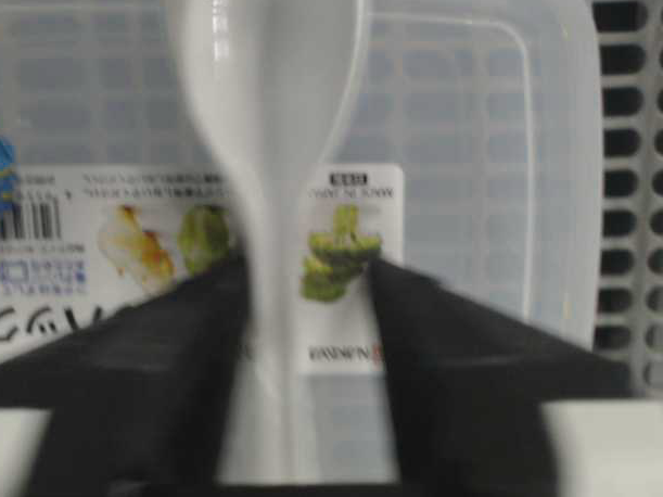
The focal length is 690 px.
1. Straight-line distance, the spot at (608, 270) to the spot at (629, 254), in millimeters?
about 9 millimeters
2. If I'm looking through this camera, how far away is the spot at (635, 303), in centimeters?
about 24.7 centimeters
